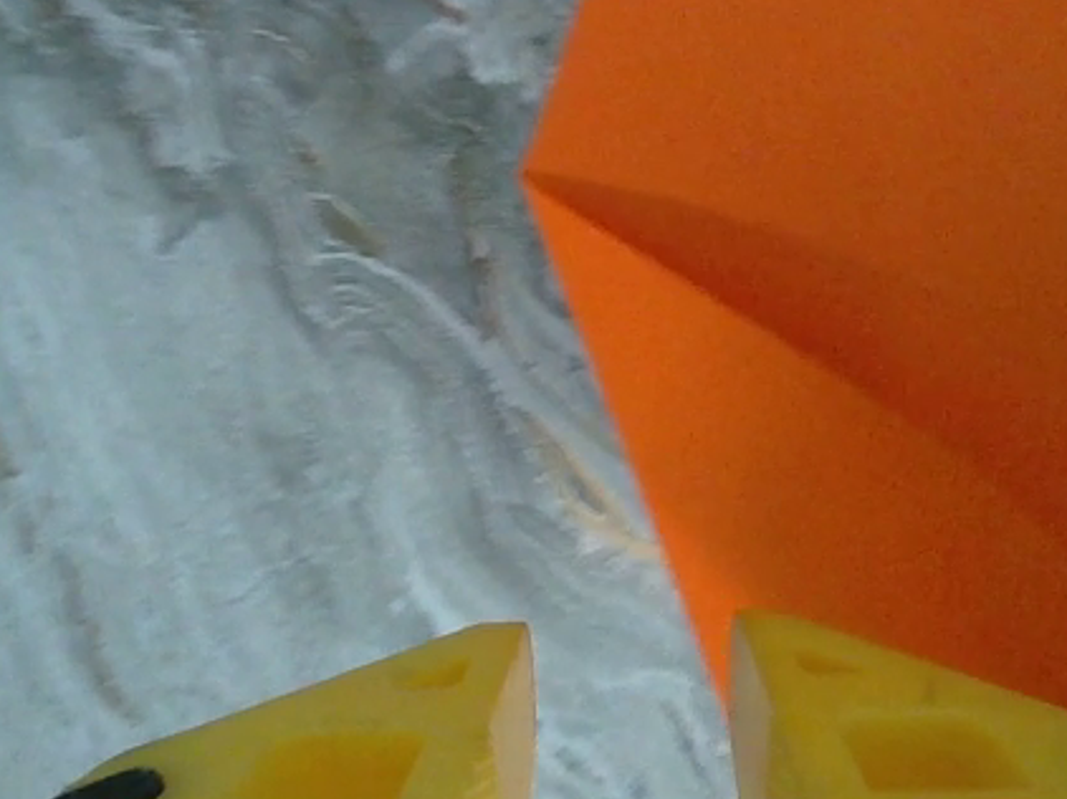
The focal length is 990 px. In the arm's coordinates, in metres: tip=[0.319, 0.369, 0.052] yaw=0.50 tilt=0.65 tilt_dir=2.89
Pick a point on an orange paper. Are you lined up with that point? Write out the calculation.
Orange paper: pixel (977, 170)
Going straight down, the gripper lands at: (746, 583)
Gap right in the picture ~ 0.027 m
Gap up in the picture ~ 0.048 m
Picture right, in the arm's axes = (cos(yaw), sin(yaw)) = (cos(0.50), sin(0.50)) = (0.878, 0.479)
Picture up, in the arm's axes = (-sin(yaw), cos(yaw)) = (-0.479, 0.878)
Move = gap right * picture right + gap up * picture up = 0.027 * (0.878, 0.479) + 0.048 * (-0.479, 0.878) = (0.001, 0.055) m
New position = tip + move = (0.319, 0.369) + (0.001, 0.055) = (0.320, 0.424) m
Distance to move = sqrt(0.001**2 + 0.055**2) = 0.055 m
Lined up (within 0.02 m)? 0.055 >= 0.02, so no
